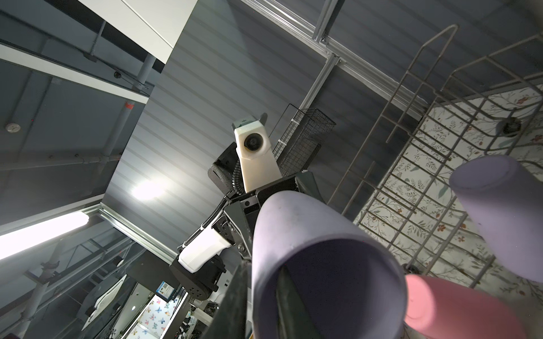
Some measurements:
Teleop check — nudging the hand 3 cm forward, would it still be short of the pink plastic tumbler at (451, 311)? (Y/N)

Y

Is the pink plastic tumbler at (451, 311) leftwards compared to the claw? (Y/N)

N

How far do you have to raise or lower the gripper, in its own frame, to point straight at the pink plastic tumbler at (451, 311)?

down by 14.8 cm

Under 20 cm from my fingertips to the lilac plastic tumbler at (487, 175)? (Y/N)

N

